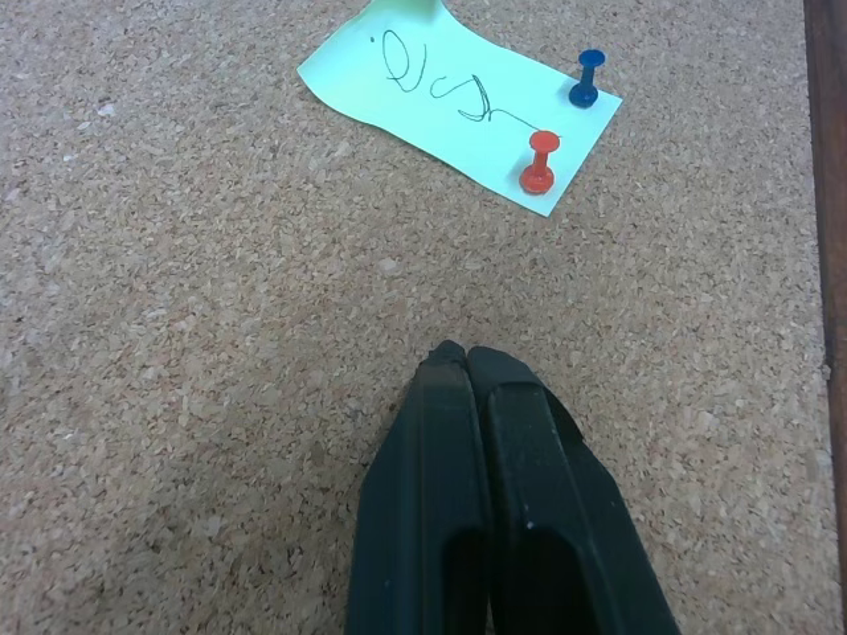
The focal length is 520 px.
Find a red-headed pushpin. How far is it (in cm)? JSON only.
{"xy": [536, 163], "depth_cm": 12.3}
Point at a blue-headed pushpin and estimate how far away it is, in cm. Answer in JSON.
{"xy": [585, 80], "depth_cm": 13.9}
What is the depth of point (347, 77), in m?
0.142
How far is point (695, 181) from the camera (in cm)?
13.3
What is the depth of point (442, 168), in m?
0.130
